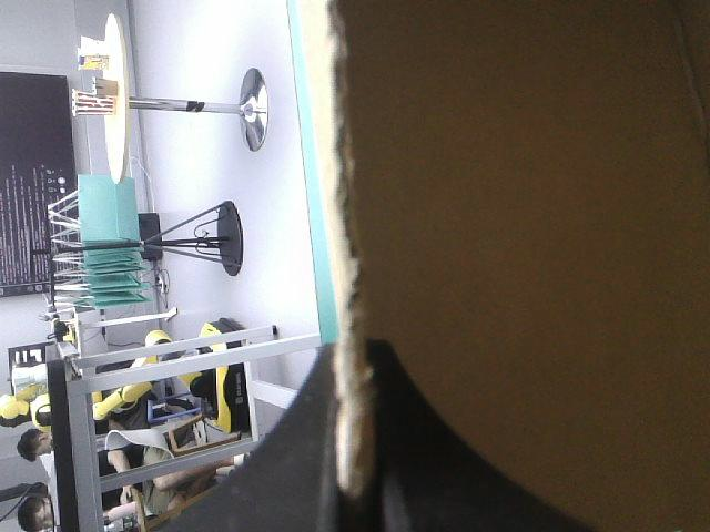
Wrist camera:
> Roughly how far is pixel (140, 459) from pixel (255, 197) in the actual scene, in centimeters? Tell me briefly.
A string stretched from pixel (140, 459) to pixel (255, 197) would measure 193.1 centimeters.
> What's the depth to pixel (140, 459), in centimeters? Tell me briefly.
Looking through the camera, pixel (140, 459) is about 368.2 centimeters away.
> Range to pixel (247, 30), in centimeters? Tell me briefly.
Looking through the camera, pixel (247, 30) is about 324.6 centimeters away.
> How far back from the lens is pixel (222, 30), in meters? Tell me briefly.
Along the camera's viewing axis, pixel (222, 30) is 3.546 meters out.
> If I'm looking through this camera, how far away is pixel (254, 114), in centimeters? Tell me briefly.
Pixel (254, 114) appears at a camera distance of 328.8 centimeters.
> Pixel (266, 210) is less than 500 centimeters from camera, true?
Yep.
